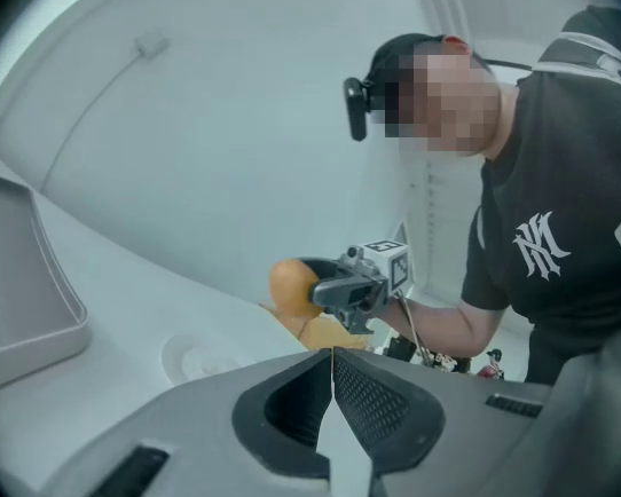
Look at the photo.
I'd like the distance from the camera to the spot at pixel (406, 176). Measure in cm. 155.3 cm, roughly.
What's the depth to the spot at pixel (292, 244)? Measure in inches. Estimated at 36.1 in.
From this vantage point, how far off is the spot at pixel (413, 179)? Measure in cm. About 166.2 cm.
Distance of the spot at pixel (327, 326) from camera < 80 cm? Nope.
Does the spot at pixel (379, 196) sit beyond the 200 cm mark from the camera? Nope.
